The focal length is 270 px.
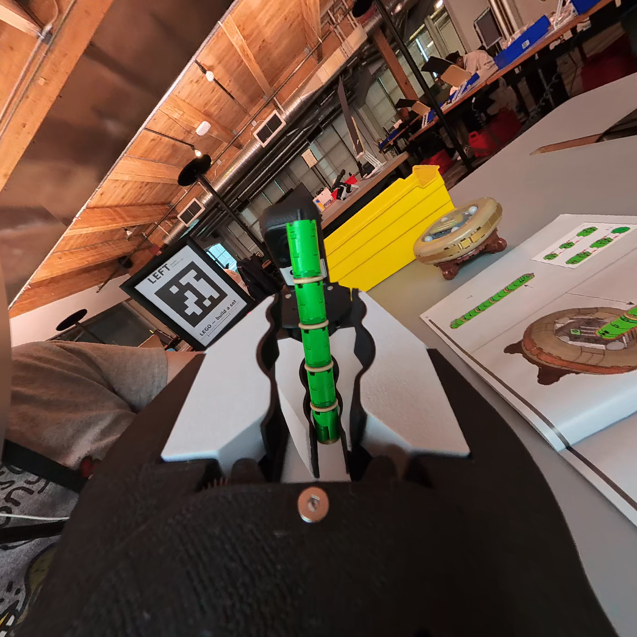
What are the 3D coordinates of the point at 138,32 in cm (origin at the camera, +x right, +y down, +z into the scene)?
(-143.6, -229.0, 213.6)

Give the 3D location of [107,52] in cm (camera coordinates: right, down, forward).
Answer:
(-172.9, -218.4, 219.5)

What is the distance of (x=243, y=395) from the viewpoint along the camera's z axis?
3.04 inches

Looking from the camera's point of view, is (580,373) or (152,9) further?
(152,9)

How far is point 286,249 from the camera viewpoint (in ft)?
0.678

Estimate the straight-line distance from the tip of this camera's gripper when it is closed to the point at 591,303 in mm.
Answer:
188

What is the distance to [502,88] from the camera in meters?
3.190

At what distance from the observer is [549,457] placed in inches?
5.48

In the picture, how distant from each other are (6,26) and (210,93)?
2882 millimetres

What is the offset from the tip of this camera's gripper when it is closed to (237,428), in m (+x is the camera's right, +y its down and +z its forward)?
(-0.019, 0.041, -0.085)

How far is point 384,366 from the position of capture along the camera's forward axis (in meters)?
0.087

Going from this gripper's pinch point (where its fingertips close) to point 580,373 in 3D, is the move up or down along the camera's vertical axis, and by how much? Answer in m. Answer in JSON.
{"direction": "down", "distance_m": 0.044}

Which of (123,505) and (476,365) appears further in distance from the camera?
(476,365)

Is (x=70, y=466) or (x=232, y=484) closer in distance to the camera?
(x=232, y=484)

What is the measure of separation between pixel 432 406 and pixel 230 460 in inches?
2.14

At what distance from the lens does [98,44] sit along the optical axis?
2.168 m

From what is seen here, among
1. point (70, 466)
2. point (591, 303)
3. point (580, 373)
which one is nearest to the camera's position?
point (580, 373)

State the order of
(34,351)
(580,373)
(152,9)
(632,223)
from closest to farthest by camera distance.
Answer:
(580,373) < (632,223) < (34,351) < (152,9)

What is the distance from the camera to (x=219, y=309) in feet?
2.900

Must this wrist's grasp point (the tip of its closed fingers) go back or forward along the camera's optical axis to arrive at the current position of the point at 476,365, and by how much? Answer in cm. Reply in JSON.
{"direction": "forward", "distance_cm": 5.5}

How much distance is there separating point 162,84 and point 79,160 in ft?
3.659

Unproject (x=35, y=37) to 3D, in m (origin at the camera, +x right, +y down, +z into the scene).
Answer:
(-2.257, -2.242, 2.133)

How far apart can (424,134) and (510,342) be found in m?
4.841

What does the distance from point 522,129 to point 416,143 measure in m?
2.574

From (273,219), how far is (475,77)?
4014mm

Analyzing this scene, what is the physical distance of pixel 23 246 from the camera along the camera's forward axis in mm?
3069

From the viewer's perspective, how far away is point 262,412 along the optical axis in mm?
72
